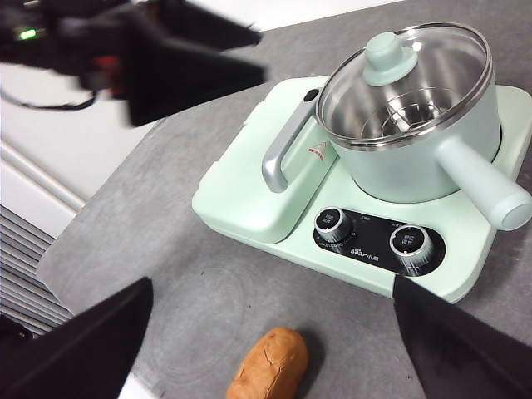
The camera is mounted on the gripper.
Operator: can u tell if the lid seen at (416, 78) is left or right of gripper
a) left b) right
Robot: b)
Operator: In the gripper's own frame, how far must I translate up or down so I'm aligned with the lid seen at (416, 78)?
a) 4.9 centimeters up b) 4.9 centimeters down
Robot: a)
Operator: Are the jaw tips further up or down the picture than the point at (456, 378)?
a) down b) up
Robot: b)
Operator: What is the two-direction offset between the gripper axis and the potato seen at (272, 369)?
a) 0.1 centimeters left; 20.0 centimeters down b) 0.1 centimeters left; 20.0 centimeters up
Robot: a)
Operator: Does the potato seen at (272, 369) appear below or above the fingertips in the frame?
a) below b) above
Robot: a)
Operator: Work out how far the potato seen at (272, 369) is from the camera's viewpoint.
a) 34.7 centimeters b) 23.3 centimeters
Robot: a)
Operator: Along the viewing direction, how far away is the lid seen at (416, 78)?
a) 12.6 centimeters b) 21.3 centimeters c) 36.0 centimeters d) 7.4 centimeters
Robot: c)
